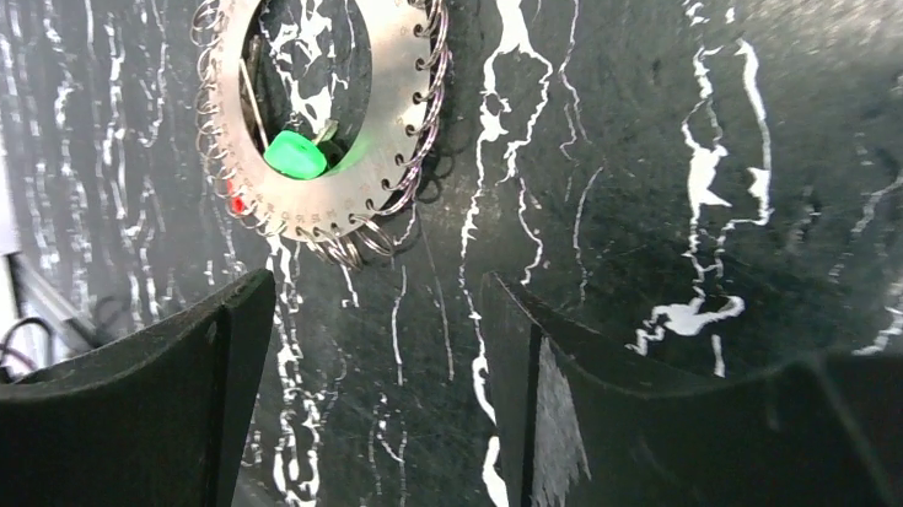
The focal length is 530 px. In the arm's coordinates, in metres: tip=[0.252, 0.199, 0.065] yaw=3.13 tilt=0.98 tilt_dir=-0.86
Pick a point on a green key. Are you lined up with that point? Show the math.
Green key: pixel (295, 157)
Where the gripper would land if lowered vertically: (482, 246)
Gap right in the image ≈ -0.078 m
Gap up in the image ≈ 0.027 m
Image right, in the arm's axes = (cos(yaw), sin(yaw)) = (cos(3.13), sin(3.13)) = (-1.000, 0.012)
Image up, in the arm's axes = (-sin(yaw), cos(yaw)) = (-0.012, -1.000)
Move = gap right × image right + gap up × image up = -0.078 × (-1.000, 0.012) + 0.027 × (-0.012, -1.000) = (0.078, -0.028) m
Target = tip + move = (0.252, 0.199) + (0.078, -0.028) = (0.330, 0.171) m
Length of the move = √(0.078² + (-0.028)²) = 0.083 m
Lined up (within 0.02 m)? 0.083 ≥ 0.02, so no
